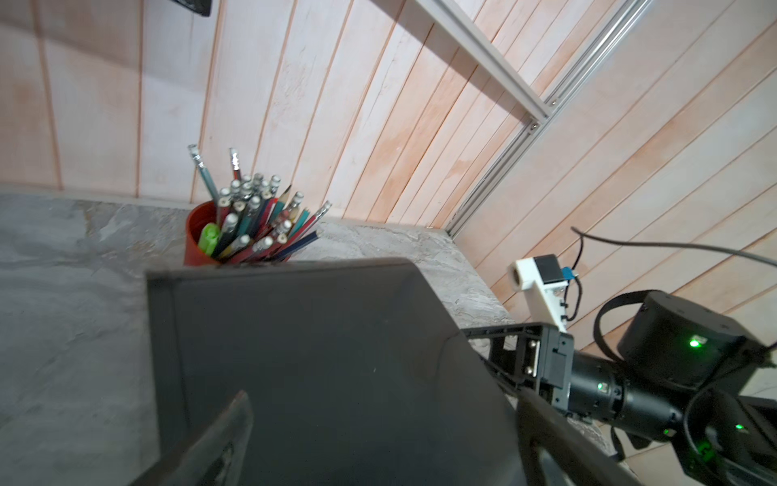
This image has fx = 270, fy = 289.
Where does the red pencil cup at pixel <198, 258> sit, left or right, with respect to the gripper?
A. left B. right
A
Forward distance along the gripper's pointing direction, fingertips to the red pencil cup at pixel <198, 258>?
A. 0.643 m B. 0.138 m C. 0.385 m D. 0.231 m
B
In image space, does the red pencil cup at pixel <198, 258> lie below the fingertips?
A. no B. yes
A
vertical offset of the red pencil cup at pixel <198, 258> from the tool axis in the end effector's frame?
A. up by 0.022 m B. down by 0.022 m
B
